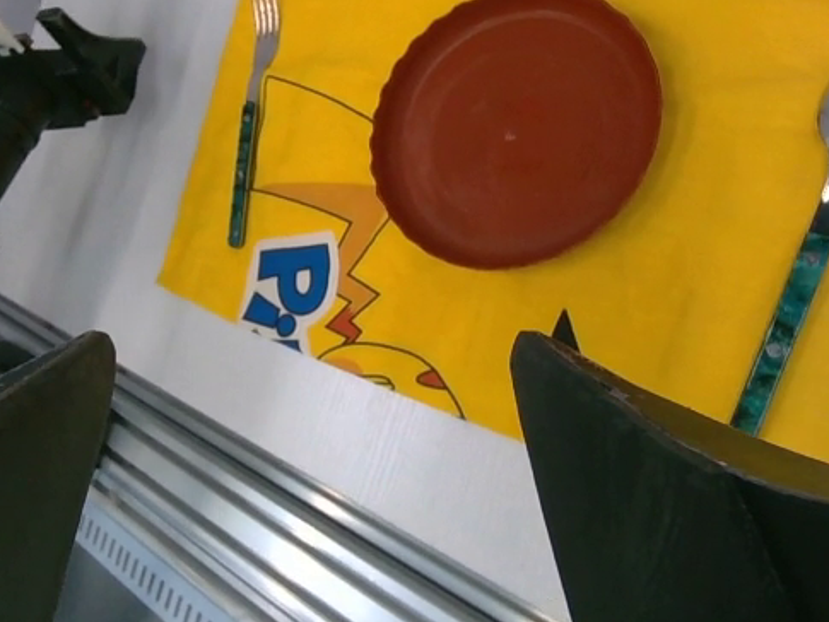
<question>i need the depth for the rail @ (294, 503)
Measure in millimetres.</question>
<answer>462 mm</answer>
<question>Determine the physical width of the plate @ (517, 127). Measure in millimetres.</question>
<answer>175 mm</answer>
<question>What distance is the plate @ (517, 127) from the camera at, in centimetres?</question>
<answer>40.6 cm</answer>
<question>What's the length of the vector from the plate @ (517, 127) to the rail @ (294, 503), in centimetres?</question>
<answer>29.0 cm</answer>
